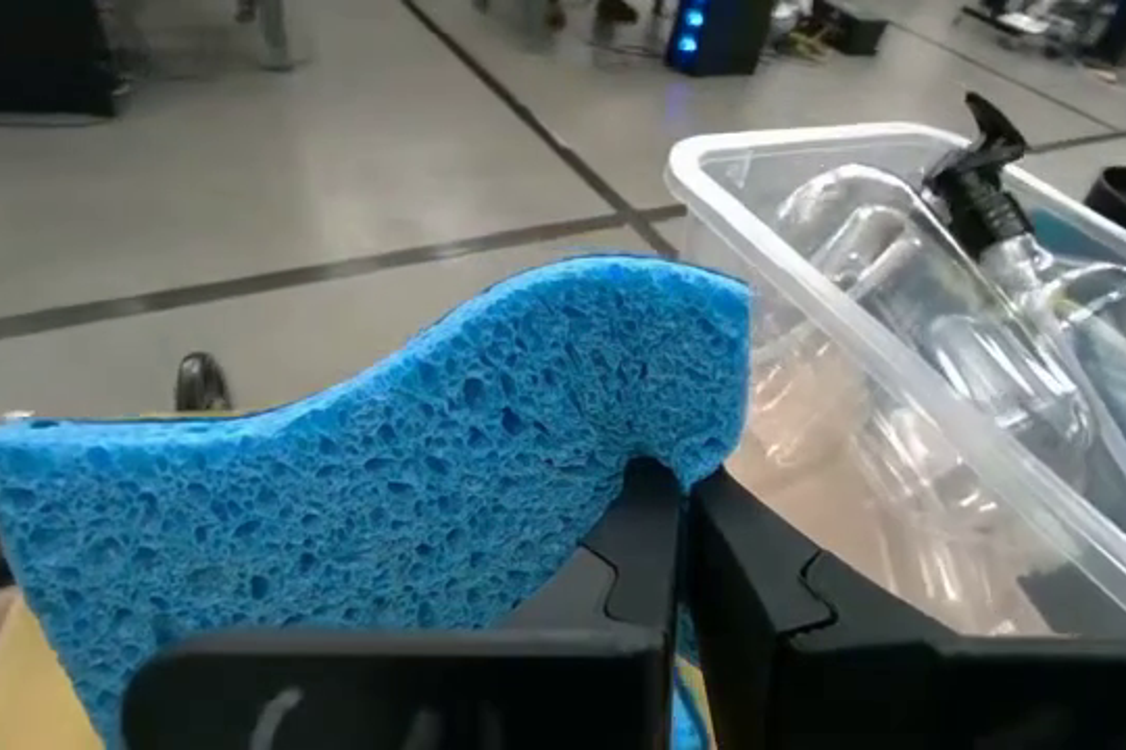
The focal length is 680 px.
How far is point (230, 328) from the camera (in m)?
1.48
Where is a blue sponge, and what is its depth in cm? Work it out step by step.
Pixel: (374, 490)
Edge pixels: (26, 592), (745, 392)
Apparent span = √((745 - 26)² + (592 - 392)²) = 746 px
Actual span ≈ 10.9 cm
Depth = focal length × actual span / apparent span = 680 × 10.9 / 746 = 9.9 cm
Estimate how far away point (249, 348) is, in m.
1.44
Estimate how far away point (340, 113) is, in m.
2.30
